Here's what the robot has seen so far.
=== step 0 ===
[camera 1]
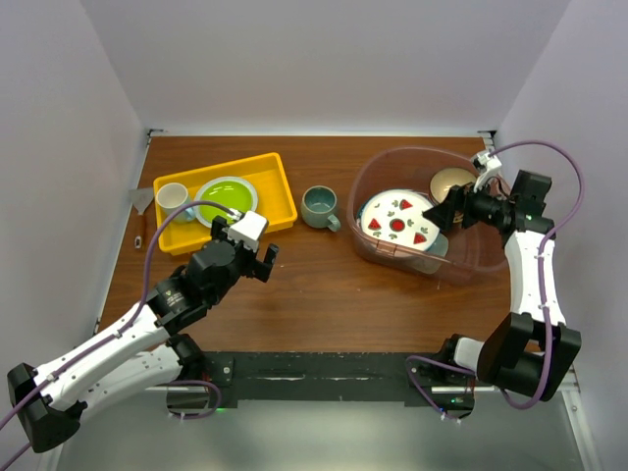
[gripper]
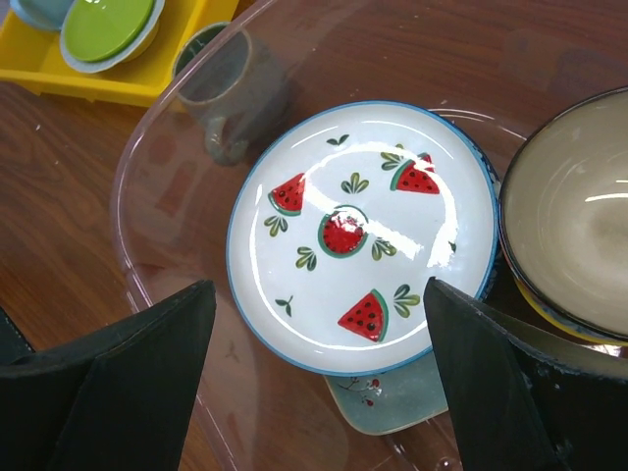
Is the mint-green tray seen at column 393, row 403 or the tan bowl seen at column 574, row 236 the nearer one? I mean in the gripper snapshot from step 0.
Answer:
the tan bowl
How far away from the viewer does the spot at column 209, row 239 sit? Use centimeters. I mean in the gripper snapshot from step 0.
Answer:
about 41.9 cm
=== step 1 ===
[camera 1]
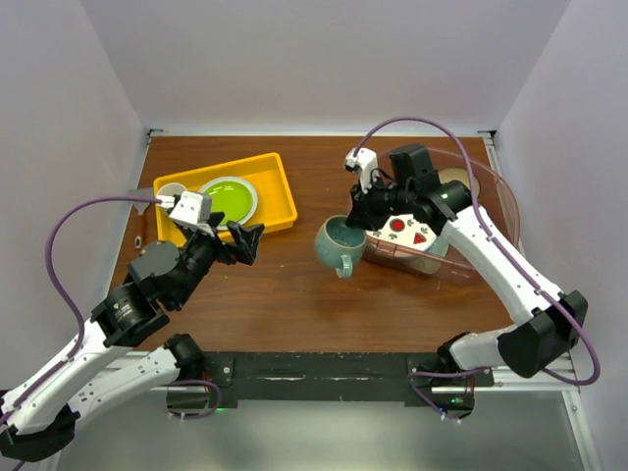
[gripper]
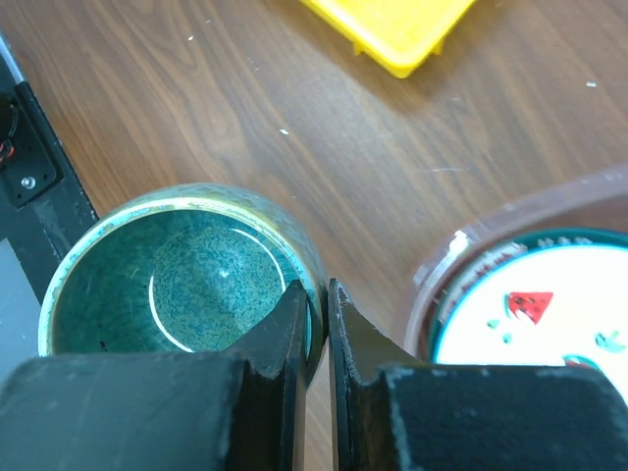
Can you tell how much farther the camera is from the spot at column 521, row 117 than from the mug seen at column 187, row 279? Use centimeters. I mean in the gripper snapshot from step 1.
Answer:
about 17.5 cm
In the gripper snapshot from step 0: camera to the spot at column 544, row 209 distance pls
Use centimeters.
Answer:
about 22.1 cm
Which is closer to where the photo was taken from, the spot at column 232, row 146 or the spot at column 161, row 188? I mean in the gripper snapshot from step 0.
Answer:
the spot at column 161, row 188
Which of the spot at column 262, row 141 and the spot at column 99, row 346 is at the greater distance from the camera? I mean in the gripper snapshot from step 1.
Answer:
the spot at column 262, row 141
